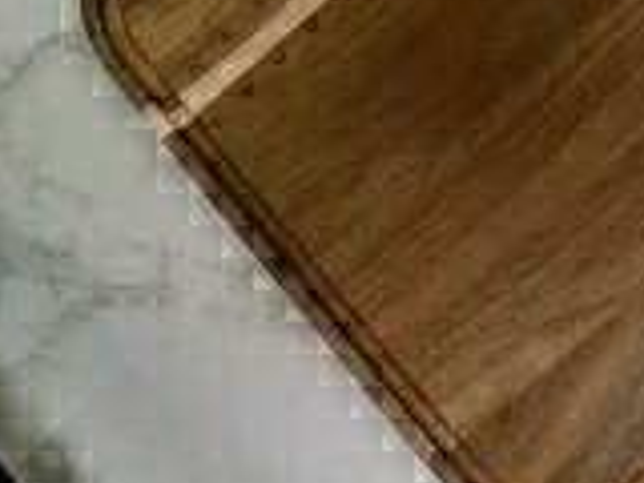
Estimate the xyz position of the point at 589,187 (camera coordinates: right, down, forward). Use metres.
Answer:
(0.096, -0.020, 0.442)

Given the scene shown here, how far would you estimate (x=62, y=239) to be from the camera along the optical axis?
1.680 feet

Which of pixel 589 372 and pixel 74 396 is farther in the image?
pixel 74 396

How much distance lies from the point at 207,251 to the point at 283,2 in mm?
101

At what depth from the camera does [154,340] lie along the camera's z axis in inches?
19.62

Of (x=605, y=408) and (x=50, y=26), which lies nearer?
(x=605, y=408)

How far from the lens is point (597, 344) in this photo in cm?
43.7

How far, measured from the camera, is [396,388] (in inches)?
18.04

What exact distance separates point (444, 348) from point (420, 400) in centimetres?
2.1

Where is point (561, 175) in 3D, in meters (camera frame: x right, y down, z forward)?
(0.087, -0.024, 0.445)

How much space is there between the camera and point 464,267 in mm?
453

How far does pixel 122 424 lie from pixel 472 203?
0.533 feet

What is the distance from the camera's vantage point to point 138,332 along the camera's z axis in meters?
0.500

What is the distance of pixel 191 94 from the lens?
0.492 meters

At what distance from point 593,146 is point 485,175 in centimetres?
4.1

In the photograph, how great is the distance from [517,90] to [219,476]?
186mm

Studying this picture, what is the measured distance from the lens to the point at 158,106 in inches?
19.61

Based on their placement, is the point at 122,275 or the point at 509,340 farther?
the point at 122,275

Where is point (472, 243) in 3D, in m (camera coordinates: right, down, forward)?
(0.055, 0.001, 0.453)

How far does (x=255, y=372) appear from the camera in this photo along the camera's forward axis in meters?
0.486

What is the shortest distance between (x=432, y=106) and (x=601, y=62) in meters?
0.065
